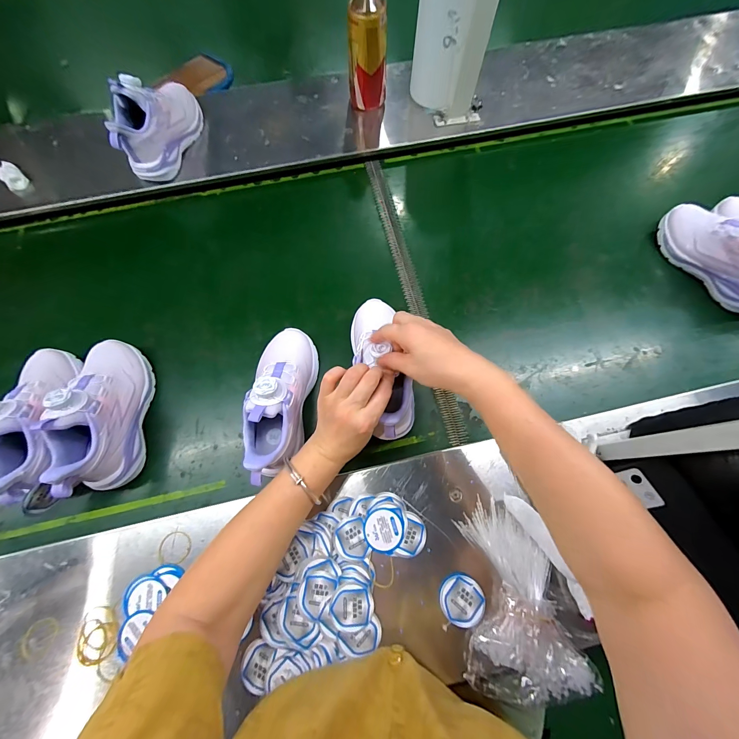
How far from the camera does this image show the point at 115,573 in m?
0.368

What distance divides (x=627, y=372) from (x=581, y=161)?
433 mm

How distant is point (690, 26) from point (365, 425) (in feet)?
3.743

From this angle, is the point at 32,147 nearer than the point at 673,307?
No

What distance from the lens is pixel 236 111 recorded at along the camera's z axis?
2.009 feet

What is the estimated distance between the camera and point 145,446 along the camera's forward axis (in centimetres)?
44.4

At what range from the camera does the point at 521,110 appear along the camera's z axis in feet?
2.041

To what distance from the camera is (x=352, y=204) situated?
580 mm

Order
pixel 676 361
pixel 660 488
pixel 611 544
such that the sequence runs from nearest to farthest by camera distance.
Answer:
pixel 611 544, pixel 660 488, pixel 676 361

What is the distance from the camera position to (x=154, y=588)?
1.189 ft

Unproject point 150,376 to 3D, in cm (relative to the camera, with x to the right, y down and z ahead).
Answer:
(-32.7, 1.1, 46.8)

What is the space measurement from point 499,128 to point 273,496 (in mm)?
767

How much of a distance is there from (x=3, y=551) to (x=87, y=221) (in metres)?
0.536

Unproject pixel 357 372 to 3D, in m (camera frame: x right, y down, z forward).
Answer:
(-0.013, 0.003, 0.335)

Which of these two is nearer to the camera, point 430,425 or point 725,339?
point 430,425

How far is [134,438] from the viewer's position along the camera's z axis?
0.423 metres

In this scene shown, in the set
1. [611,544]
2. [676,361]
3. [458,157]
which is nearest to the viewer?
[611,544]

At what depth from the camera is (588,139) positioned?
62.9 cm

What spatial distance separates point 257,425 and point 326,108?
636 mm

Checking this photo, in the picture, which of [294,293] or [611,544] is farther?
[294,293]

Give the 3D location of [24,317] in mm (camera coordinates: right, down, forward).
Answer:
(-591, -89, 537)

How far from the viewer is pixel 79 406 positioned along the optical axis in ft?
1.222

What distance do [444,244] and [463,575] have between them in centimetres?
50.2
